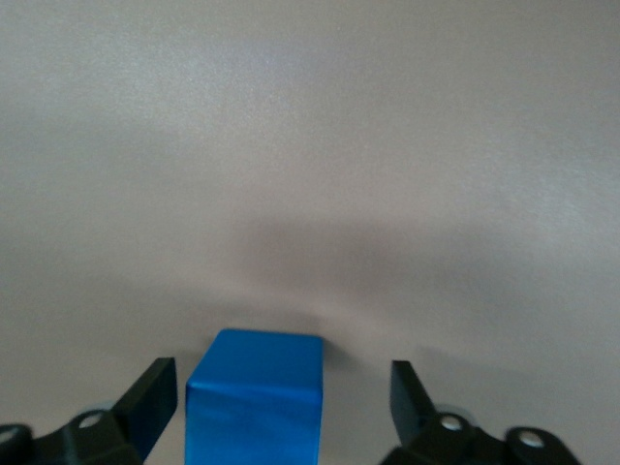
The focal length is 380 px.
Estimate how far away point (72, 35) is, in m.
0.16
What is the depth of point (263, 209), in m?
0.17
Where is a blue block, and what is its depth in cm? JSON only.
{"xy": [255, 387], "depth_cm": 13.3}
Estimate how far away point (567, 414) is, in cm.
18.1
